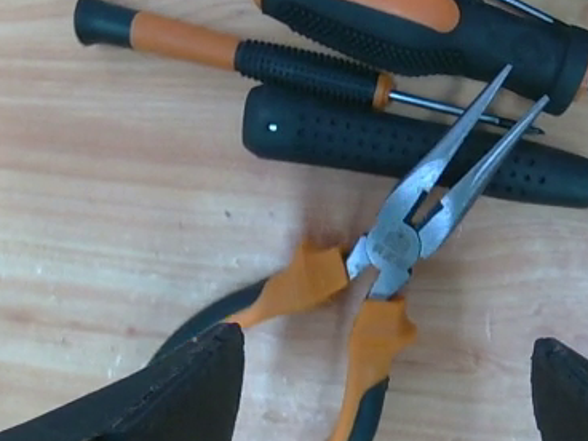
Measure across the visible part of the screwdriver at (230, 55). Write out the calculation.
Actual size ≈ 11.3 cm
Edge pixels: (73, 13), (442, 113)
Size in the image = √((442 - 73)² + (113 - 13)²) = 382 px
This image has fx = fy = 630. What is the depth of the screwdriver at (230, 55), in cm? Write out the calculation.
Depth = focal length · actual size / size in the image = 630 · 11.3 / 382 = 18.6 cm
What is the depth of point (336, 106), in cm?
18.3
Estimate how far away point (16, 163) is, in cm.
20.2
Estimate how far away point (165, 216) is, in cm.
20.2
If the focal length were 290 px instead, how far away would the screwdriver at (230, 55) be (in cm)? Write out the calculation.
Depth = focal length · actual size / size in the image = 290 · 11.3 / 382 = 8.6 cm
